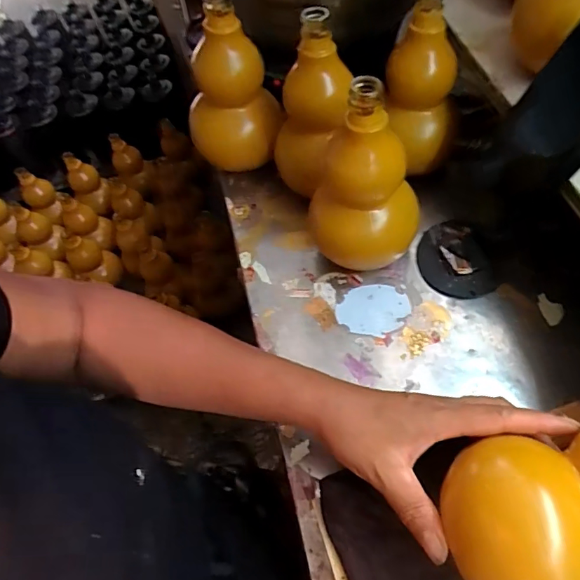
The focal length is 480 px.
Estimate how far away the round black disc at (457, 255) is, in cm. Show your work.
Edges: (416, 261), (491, 261)
Physical size ≈ 7.6 cm
Size in the image = 491 − 416 = 75 px
Distance = focal length × physical size ÷ size in the image = 480 × 7.6 ÷ 75 = 48.6 cm
